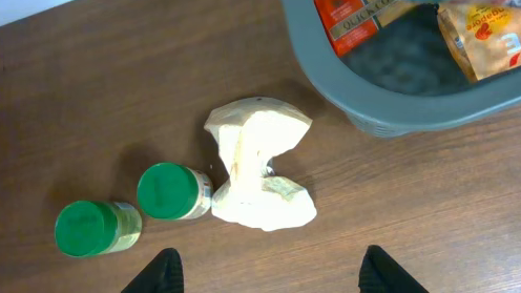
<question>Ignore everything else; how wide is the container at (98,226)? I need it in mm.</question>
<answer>61 mm</answer>
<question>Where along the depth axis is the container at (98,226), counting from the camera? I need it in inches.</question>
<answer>15.5 in</answer>
